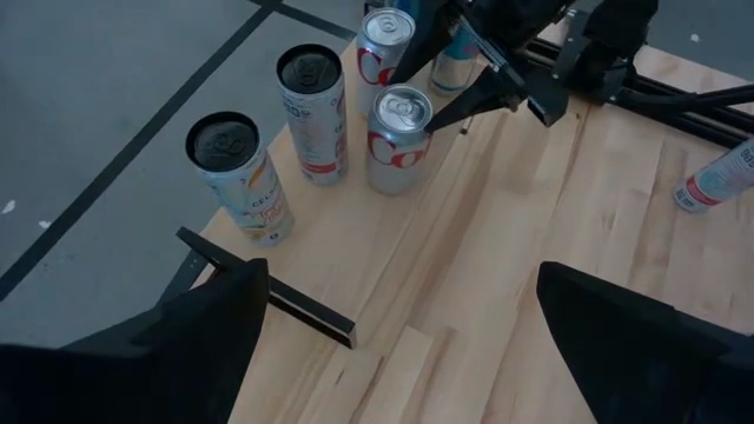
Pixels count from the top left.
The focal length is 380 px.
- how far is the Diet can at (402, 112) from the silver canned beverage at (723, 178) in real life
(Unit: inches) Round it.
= 21
